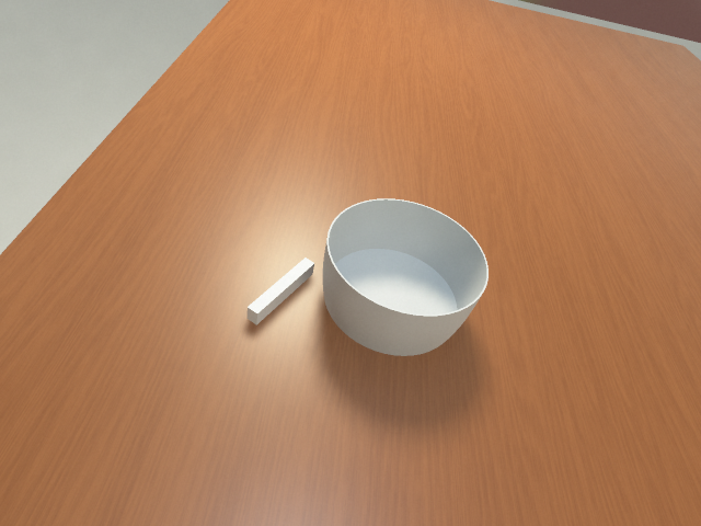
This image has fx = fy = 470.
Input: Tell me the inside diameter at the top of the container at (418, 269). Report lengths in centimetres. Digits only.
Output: 11.0
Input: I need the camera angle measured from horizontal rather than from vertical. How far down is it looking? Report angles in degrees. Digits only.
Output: 44
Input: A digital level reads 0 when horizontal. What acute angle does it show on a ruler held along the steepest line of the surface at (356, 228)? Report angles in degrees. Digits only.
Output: 85
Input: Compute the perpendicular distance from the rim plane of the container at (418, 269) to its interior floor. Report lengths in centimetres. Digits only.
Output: 4.7
